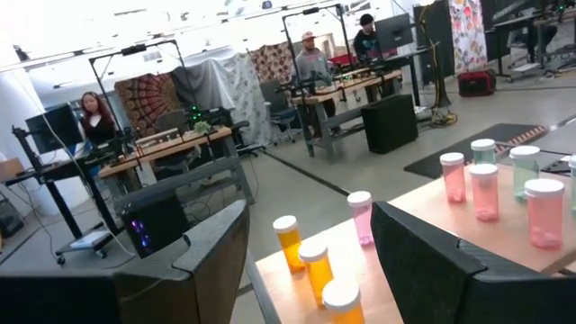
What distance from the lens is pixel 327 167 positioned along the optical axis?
3.42 meters

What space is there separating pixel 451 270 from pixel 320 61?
144.54 inches

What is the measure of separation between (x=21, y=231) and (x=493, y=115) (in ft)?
19.86

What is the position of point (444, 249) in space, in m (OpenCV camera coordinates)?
(0.037, 0.020, 0.069)

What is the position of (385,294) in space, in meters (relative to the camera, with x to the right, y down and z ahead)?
(0.086, 0.117, 0.260)

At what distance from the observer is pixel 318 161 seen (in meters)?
3.70

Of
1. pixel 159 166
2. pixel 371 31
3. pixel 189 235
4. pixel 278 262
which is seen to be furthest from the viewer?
pixel 371 31

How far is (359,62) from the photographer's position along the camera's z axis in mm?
3782

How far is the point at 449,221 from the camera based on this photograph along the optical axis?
0.33 metres

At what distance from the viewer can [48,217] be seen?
4.03 m

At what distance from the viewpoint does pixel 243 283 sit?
6.204 ft

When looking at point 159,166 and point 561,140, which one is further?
point 159,166

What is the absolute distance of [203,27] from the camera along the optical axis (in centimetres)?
463.1

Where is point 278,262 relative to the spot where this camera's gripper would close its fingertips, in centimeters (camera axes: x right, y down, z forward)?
(-2.4, 10.0, 24.4)

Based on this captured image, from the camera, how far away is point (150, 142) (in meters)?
2.78

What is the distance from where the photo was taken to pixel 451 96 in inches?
191.90

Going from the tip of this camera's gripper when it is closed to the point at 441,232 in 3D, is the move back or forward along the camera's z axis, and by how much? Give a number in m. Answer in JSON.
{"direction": "back", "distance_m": 0.030}

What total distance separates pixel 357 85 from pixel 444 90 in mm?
1644

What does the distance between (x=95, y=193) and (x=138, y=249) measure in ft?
2.69

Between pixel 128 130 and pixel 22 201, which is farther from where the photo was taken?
pixel 22 201

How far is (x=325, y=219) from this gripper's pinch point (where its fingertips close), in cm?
229.0

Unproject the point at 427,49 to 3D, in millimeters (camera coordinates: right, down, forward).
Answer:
(1959, -1621, 4102)

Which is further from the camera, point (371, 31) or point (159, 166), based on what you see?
point (371, 31)

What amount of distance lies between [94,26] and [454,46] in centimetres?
561.1

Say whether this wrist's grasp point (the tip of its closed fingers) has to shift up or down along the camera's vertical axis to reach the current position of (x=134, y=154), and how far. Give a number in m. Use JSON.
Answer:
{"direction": "up", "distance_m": 0.109}

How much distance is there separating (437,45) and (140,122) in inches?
171.27

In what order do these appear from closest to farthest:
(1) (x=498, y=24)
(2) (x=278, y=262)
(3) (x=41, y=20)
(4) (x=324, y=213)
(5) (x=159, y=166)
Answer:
(2) (x=278, y=262) < (4) (x=324, y=213) < (5) (x=159, y=166) < (3) (x=41, y=20) < (1) (x=498, y=24)
